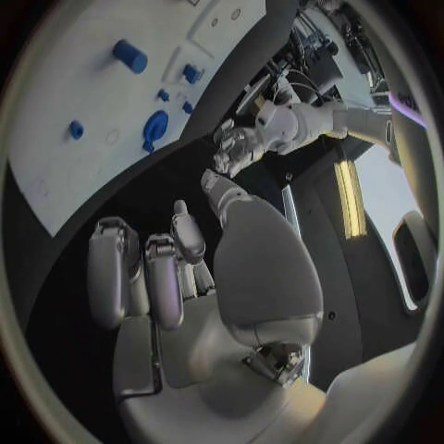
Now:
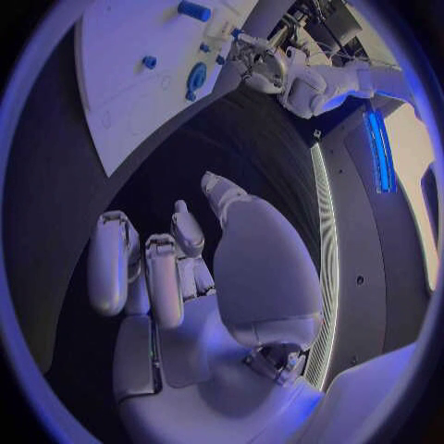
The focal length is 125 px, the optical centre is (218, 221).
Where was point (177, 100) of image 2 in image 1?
[131, 151]
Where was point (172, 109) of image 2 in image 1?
[125, 162]
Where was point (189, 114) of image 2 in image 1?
[150, 161]
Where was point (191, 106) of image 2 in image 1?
[154, 154]
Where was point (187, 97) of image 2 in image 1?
[144, 147]
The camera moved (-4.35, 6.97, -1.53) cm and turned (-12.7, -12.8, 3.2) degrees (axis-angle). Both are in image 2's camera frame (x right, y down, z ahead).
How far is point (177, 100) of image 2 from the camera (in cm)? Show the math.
Same point in image 1: (131, 151)
Lens distortion: too large to triangulate
Estimated depth ≈ 22.0 cm
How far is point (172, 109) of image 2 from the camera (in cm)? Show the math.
Same point in image 1: (125, 162)
Lens distortion: too large to triangulate
Estimated depth ≈ 22.8 cm
